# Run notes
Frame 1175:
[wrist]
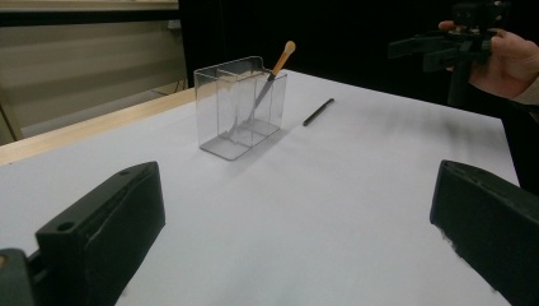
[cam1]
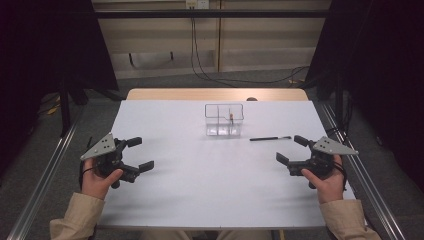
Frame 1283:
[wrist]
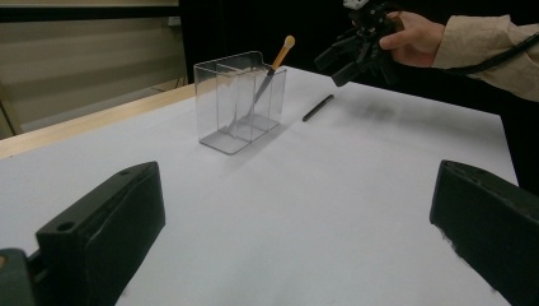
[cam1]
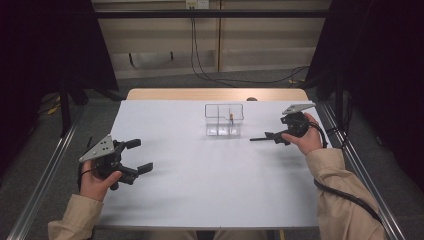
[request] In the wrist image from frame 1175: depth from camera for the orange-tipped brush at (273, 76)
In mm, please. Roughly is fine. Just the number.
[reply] 356
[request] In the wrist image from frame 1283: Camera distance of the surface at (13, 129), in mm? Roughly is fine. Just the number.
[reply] 1179
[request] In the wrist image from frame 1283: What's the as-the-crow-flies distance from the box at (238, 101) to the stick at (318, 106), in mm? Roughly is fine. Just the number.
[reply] 223
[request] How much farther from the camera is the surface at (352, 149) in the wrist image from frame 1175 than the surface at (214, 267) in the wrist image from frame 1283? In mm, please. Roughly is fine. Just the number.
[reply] 185
